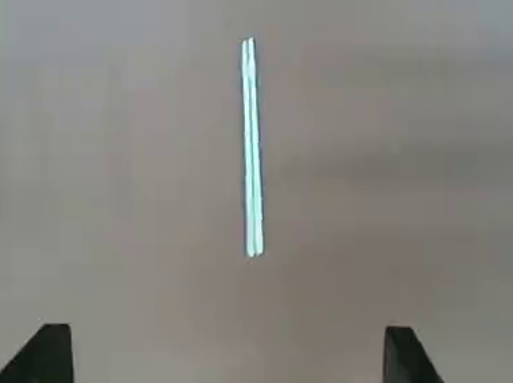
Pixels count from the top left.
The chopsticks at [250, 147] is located 0.40m from the end effector's fingertips.
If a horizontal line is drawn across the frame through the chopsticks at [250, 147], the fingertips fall below it.
